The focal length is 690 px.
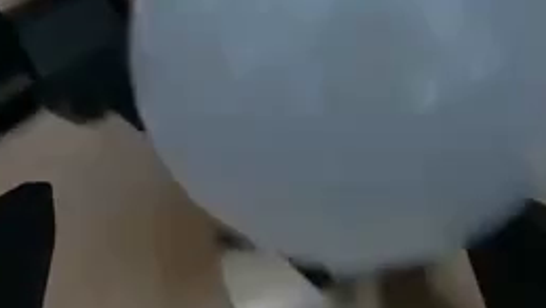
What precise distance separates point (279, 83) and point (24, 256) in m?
0.04

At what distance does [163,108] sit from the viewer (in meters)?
0.09

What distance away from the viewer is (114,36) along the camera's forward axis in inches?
5.69

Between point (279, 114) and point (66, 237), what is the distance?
0.17 m

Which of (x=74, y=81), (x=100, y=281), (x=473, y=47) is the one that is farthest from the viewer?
(x=100, y=281)

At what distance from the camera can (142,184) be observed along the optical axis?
9.36 inches

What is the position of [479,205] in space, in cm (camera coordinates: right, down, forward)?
(2.5, 0.6, 8.8)

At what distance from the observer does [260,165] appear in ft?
0.28

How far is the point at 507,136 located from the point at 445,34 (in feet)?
0.05

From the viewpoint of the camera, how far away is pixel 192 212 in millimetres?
230

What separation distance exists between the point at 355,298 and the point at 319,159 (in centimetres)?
13.4

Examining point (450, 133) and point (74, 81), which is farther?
point (74, 81)

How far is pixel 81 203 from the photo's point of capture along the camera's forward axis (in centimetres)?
24.0

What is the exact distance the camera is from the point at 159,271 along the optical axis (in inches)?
8.91

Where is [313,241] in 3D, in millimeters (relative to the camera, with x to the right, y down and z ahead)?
(5, 11, 90)

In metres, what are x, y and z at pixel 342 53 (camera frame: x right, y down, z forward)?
(0.008, -0.012, 0.081)

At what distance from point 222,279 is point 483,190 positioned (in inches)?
5.71

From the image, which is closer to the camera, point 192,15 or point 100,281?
point 192,15

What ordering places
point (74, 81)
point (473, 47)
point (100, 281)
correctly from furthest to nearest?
point (100, 281) > point (74, 81) > point (473, 47)

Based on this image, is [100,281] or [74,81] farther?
[100,281]

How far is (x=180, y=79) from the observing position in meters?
0.09

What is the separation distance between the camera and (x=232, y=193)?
89 mm
